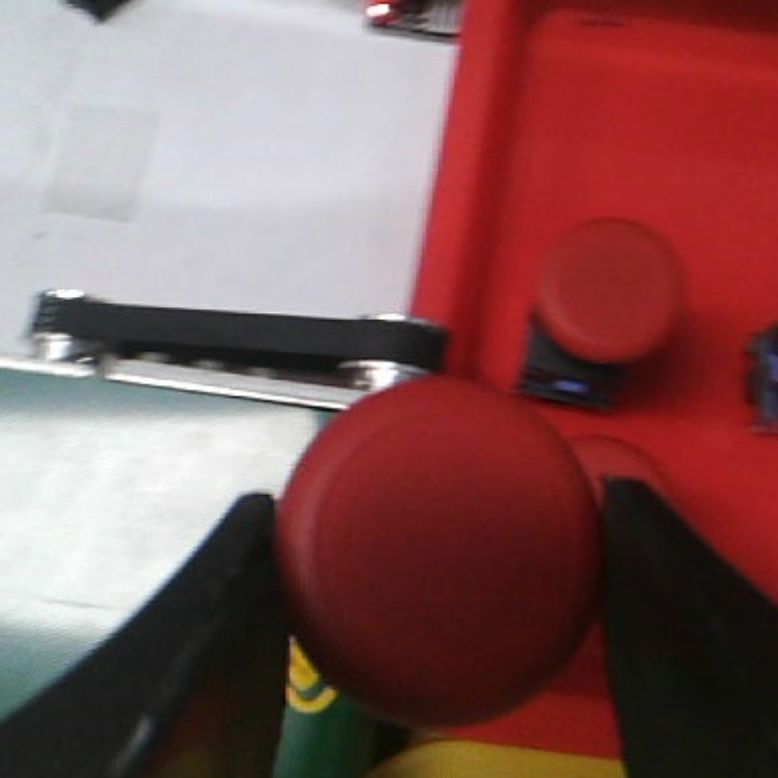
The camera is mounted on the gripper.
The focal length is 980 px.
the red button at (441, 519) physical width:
34 millimeters
